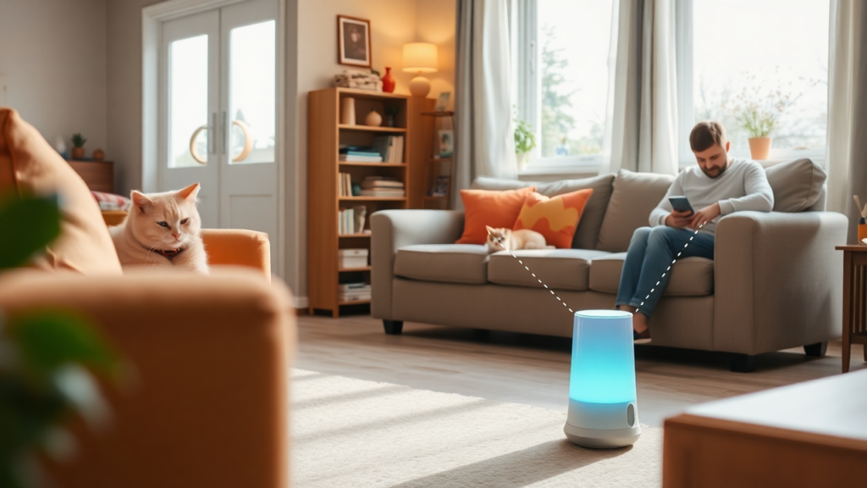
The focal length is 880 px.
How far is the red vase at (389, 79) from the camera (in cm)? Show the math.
Edge pixels: (387, 66), (389, 93)
True size ≈ 17.5 cm
Size in pixels = sqrt((389 - 387)^2 + (93 - 66)^2) = 27 px
Depth = focal length * true size / size in pixels = 880 * 17.5 / 27 = 570.4 cm
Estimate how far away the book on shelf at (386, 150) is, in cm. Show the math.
Edge pixels: (373, 148), (403, 148)
True size ≈ 19.8 cm
Size in pixels = 403 - 373 = 30 px
Depth = focal length * true size / size in pixels = 880 * 19.8 / 30 = 580.8 cm
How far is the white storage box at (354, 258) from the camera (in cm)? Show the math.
Edge pixels: (338, 259), (367, 258)
True size ≈ 18.5 cm
Size in pixels = sqrt((367 - 338)^2 + (259 - 258)^2) = 29 px
Depth = focal length * true size / size in pixels = 880 * 18.5 / 29 = 561.4 cm
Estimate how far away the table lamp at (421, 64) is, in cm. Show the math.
Edge pixels: (420, 42), (420, 97)
True size ≈ 35.8 cm
Size in pixels = 97 - 42 = 55 px
Depth = focal length * true size / size in pixels = 880 * 35.8 / 55 = 572.8 cm
